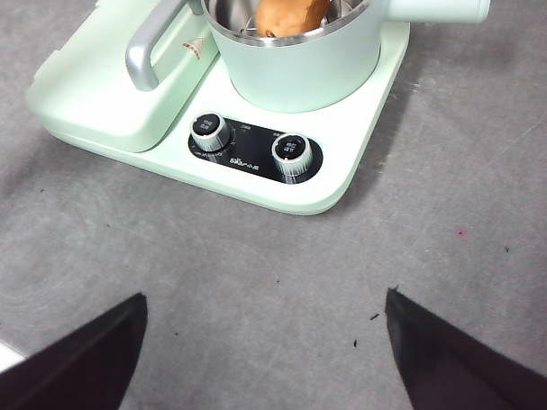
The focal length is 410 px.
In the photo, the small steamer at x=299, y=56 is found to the right of the gripper.
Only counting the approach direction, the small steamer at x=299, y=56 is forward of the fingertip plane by 24.2 cm.
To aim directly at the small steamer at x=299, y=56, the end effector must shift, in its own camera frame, up.
